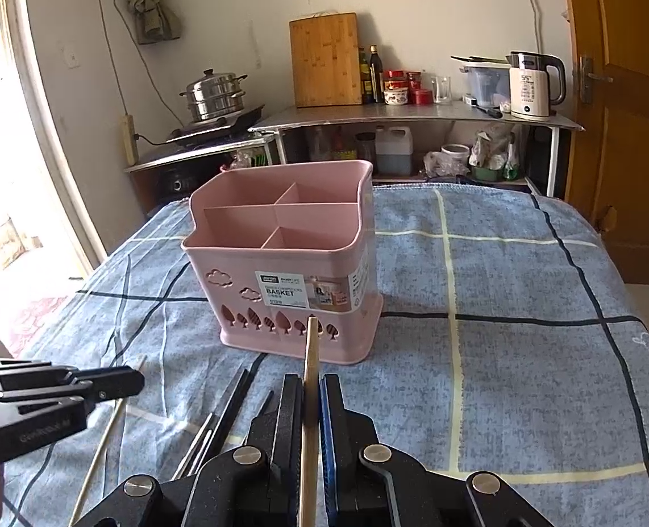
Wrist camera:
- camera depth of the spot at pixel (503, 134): 49.2 inches.
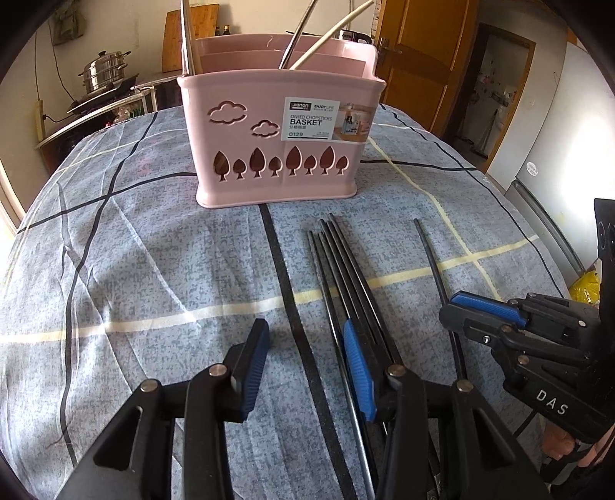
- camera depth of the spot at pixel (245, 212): 7.0 inches.
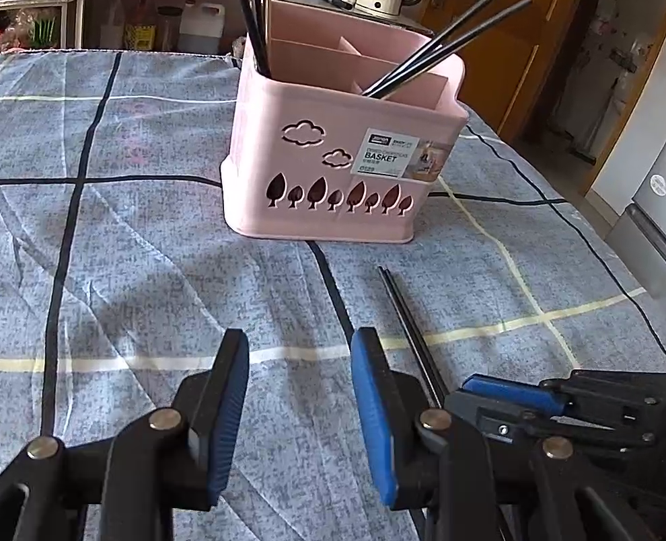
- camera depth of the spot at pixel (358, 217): 11.6 inches.
